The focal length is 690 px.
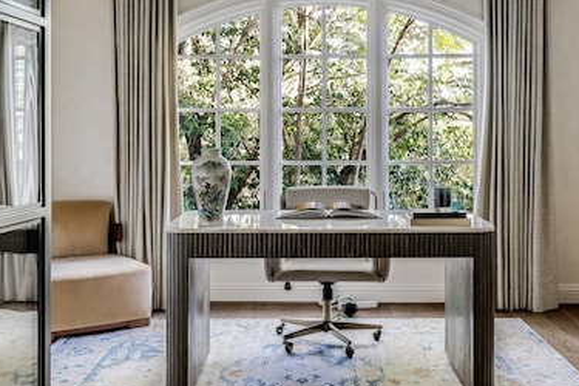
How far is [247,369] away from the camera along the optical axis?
358 centimetres

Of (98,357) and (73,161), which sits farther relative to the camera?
(73,161)

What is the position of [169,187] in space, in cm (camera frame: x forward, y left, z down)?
(481, 83, -4)

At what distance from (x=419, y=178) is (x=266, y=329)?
1.58 m

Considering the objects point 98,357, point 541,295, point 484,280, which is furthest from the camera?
point 541,295

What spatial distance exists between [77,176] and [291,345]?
6.82 ft

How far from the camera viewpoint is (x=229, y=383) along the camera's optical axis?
3.38m

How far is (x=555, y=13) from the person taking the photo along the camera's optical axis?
15.4 ft

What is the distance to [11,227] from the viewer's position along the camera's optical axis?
186 centimetres

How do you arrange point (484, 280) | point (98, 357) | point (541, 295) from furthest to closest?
point (541, 295), point (98, 357), point (484, 280)

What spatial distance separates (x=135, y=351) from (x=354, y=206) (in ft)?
4.82

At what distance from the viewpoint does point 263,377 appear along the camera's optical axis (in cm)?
346

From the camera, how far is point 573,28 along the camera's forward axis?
4.70 meters

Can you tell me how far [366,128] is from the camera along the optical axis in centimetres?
494

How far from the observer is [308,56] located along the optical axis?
16.1 feet

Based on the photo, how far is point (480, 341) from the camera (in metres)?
3.02

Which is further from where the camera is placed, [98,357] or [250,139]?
[250,139]

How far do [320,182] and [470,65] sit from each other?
1377 mm

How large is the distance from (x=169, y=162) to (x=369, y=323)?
1.76 meters

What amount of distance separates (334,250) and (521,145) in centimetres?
216

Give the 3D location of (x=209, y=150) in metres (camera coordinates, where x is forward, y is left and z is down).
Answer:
(3.30, 0.38, -0.20)

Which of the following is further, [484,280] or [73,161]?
[73,161]

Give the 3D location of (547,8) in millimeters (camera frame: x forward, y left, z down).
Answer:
(4631, -1787, -1277)
